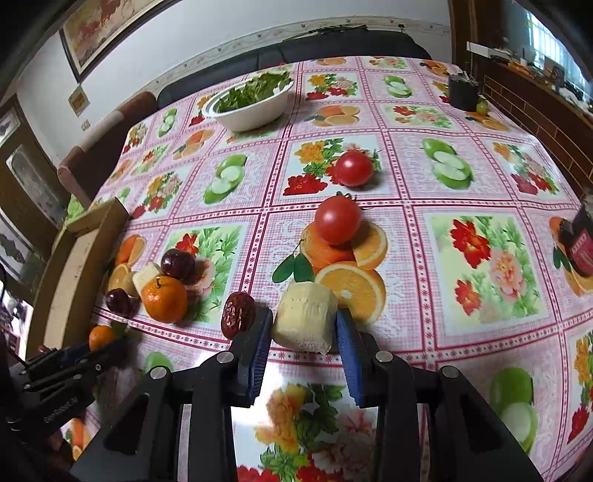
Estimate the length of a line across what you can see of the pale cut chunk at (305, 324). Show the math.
Physical span ~ 4.0 cm
Edge pixels: (302, 352), (310, 281)
Span in pixels = sqrt((310 - 302)**2 + (352 - 281)**2) = 71 px
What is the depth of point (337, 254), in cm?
16.1
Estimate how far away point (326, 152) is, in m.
0.23
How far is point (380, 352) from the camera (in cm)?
7.8
